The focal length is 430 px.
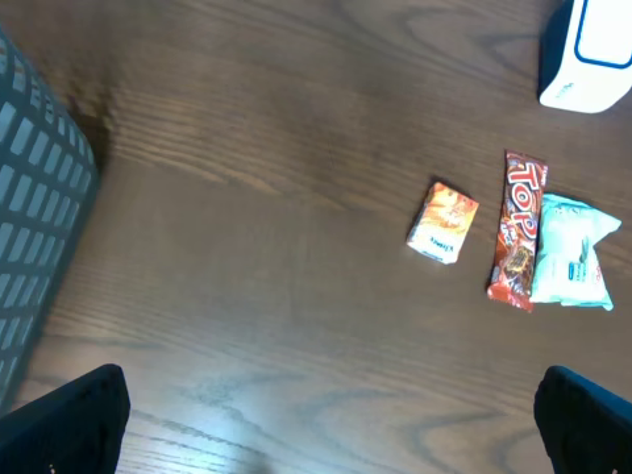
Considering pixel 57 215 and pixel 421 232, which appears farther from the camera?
pixel 421 232

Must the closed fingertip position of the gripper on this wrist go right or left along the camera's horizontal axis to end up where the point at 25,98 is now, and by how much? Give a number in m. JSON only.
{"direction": "left", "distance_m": 0.196}

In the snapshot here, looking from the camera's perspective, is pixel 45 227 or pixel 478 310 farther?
pixel 478 310

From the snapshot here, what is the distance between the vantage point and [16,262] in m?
0.339

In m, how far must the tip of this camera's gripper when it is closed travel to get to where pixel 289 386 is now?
0.371

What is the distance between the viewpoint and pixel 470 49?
20.47 inches

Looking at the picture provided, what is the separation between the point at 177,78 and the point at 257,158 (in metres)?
0.131

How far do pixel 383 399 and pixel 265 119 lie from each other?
1.096 feet

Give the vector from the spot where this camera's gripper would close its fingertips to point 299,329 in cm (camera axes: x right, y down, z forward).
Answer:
(-1.9, 6.4, 35.9)

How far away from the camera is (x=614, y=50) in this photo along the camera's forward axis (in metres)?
0.452

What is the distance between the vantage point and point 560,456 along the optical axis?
0.276 feet

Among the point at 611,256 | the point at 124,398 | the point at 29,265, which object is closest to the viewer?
the point at 124,398

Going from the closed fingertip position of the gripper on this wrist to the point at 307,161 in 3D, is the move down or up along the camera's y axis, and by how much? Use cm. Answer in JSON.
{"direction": "up", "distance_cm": 11.9}

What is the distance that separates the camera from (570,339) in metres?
0.471

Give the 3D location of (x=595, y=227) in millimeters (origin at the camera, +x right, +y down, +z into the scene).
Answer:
(303, -11, 450)

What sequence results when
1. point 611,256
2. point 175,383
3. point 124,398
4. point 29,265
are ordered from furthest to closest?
1. point 611,256
2. point 175,383
3. point 29,265
4. point 124,398

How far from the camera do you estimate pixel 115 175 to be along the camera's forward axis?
1.532 ft

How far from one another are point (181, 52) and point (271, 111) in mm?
126

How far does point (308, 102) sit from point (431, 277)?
0.244 meters

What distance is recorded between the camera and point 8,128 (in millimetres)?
278

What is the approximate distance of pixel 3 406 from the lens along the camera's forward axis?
0.413 m

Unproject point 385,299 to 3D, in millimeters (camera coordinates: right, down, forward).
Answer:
(76, 68, 464)

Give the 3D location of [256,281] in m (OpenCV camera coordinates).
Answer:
(-0.063, 0.047, 0.459)

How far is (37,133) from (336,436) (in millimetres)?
379

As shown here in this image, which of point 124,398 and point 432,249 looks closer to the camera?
point 124,398

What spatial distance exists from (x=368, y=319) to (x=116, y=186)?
0.306 m

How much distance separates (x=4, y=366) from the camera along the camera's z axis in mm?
385
